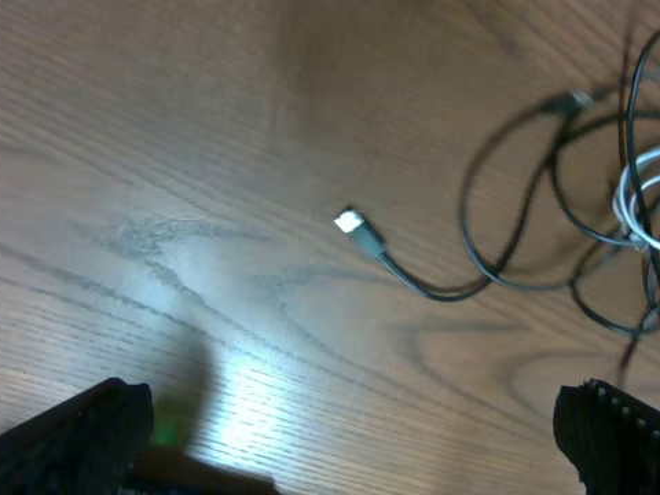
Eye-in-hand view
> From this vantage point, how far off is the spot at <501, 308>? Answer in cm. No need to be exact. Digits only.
35
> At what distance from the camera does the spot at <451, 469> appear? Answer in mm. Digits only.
380
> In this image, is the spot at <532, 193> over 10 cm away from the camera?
Yes.
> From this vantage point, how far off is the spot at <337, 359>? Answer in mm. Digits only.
342
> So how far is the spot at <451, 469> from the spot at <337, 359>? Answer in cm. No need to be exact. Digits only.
15
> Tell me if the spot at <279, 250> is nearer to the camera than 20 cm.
No.
